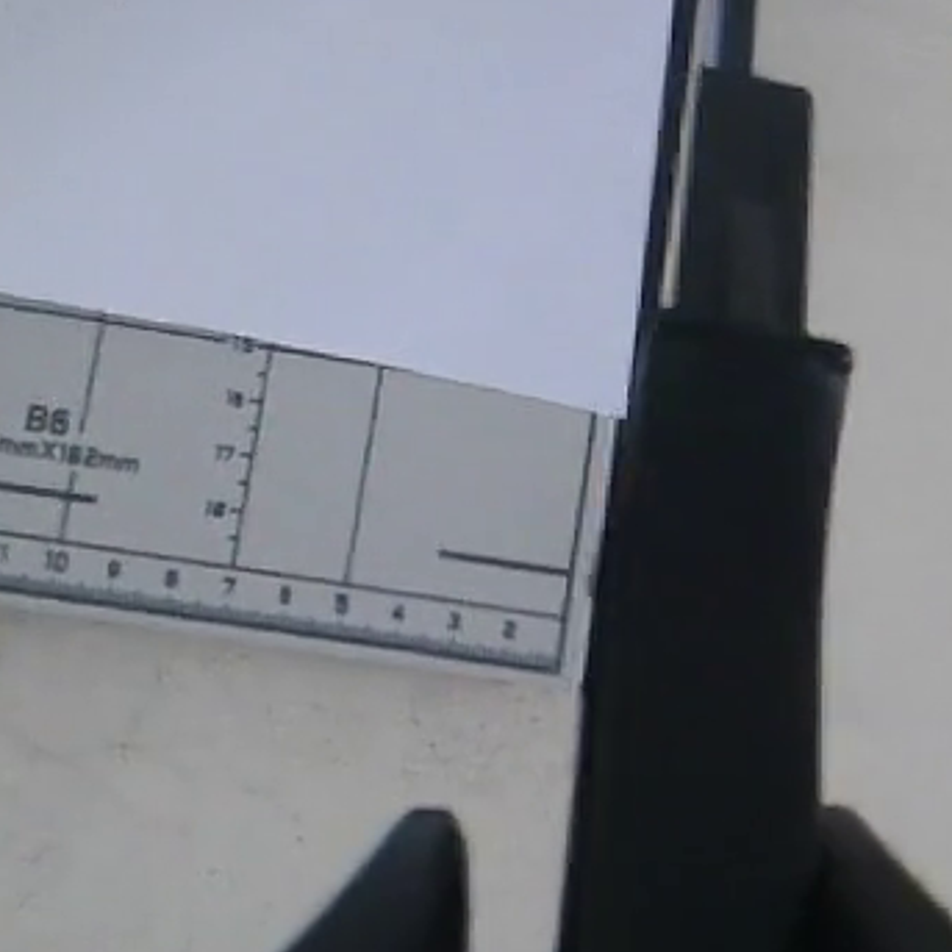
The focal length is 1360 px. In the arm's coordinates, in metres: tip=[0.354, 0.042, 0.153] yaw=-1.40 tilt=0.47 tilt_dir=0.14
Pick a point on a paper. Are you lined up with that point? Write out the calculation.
Paper: at (367, 145)
Spot straight below the gripper: (625, 902)
Error right in the picture ≈ -0.045 m
Error up in the picture ≈ 0.116 m
Picture right, in the arm's axes = (cos(yaw), sin(yaw)) = (cos(-1.40), sin(-1.40)) = (0.170, -0.985)
Picture up, in the arm's axes = (-sin(yaw), cos(yaw)) = (0.985, 0.170)
Move = error right × picture right + error up × picture up = -0.045 × (0.170, -0.985) + 0.116 × (0.985, 0.170) = (0.107, 0.064) m
Goal = tip + move = (0.354, 0.042) + (0.107, 0.064) = (0.461, 0.106) m
Length of the move = √(0.107² + 0.064²) = 0.125 m
Lined up (within 0.02 m)? 0.125 ≥ 0.02, so no
